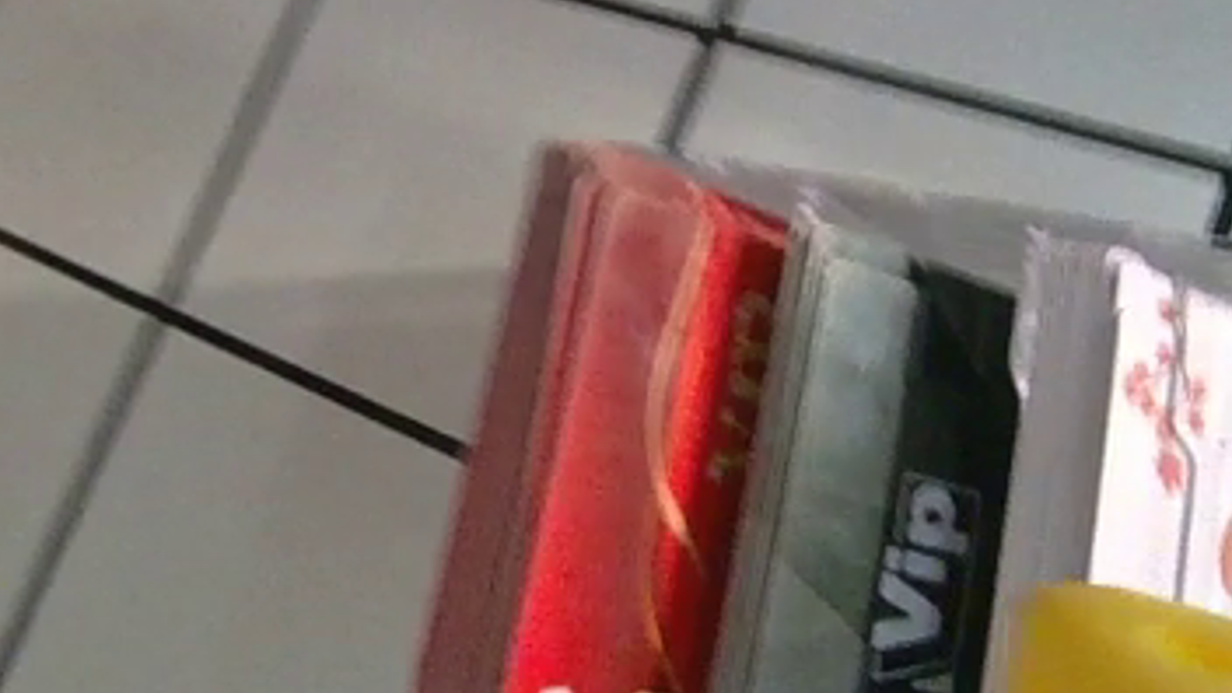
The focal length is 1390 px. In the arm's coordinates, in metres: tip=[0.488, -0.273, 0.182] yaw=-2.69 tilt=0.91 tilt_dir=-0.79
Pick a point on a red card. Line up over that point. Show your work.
Red card: at (610, 523)
Spot straight below the gripper: (780, 680)
Error right in the picture ≈ -0.020 m
Error up in the picture ≈ 0.021 m
Picture right, in the arm's axes = (cos(yaw), sin(yaw)) = (cos(-2.69), sin(-2.69)) = (-0.900, -0.436)
Picture up, in the arm's axes = (-sin(yaw), cos(yaw)) = (0.436, -0.900)
Move = error right × picture right + error up × picture up = -0.020 × (-0.900, -0.436) + 0.021 × (0.436, -0.900) = (0.027, -0.010) m
New position = tip + move = (0.488, -0.273) + (0.027, -0.010) = (0.515, -0.283) m
Distance to move = √(0.027² + (-0.010)²) = 0.029 m
Lined up already (within 0.02 m)? 0.029 ≥ 0.02, so no
